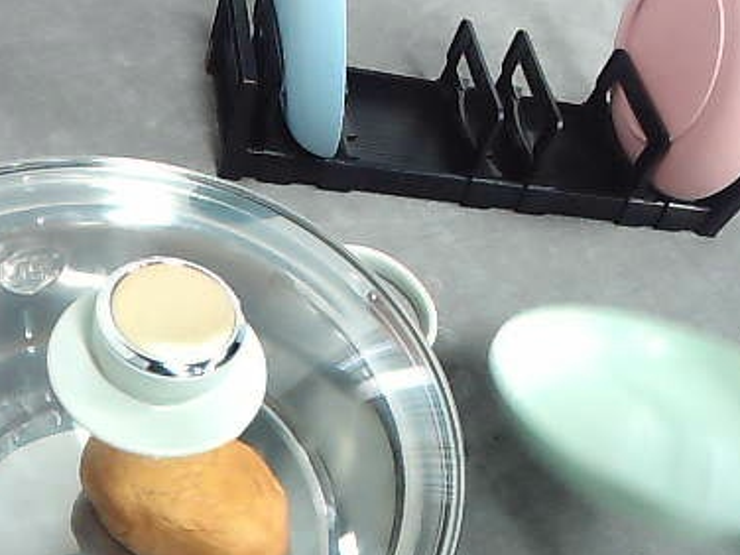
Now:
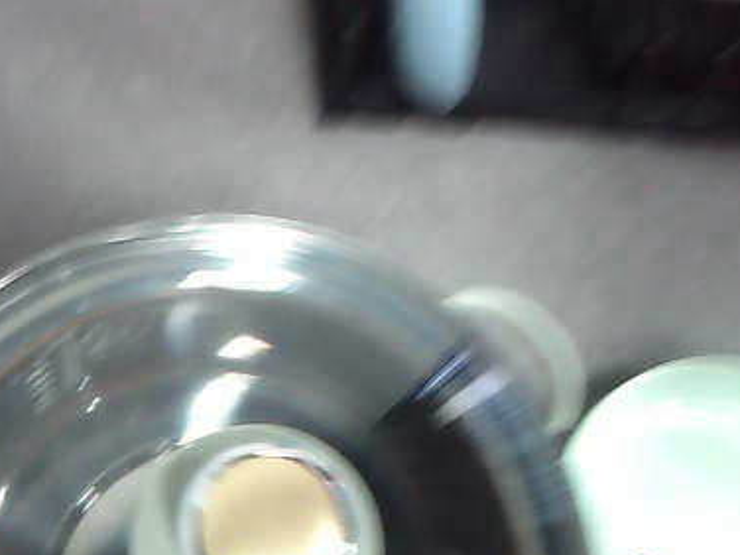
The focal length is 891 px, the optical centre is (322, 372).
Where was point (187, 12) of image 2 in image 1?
[105, 87]
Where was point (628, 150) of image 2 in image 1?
[487, 213]
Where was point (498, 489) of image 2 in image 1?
[377, 392]
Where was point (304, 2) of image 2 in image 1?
[207, 88]
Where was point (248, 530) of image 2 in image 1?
[153, 311]
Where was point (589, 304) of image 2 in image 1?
[460, 325]
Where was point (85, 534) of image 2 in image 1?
out of view
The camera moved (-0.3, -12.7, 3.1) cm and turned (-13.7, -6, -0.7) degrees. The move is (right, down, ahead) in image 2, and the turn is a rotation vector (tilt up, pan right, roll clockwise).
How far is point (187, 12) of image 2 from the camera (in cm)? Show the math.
Match in image 1: (105, 87)
Lens distortion: small
With the camera's turn undone = (105, 87) rotated by (13.7, 6, 0.7) degrees = (188, -166)
Disparity in y = -166 - 12 = -178 px
Pixels from centre = -166 - 372 = -538 px
Depth = (focal length * move down - pixels from centre * move ahead) / disparity = (891 * (-12.7) - (-538) * 3.1) / (-178) = (-11315.7 - (-1667.8)) / (-178) = -9647.9 / (-178) = 54.2 cm
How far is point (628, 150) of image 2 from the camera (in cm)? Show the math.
Match in image 1: (487, 213)
Lens distortion: small
With the camera's turn undone = (487, 213) rotated by (13.7, 6, 0.7) degrees = (607, -26)
Disparity in y = -26 - 150 = -176 px
Pixels from centre = -26 - 372 = -398 px
Depth = (focal length * move down - pixels from centre * move ahead) / disparity = (891 * (-12.7) - (-398) * 3.1) / (-176) = (-11315.7 - (-1233.8)) / (-176) = -10081.9 / (-176) = 57.3 cm
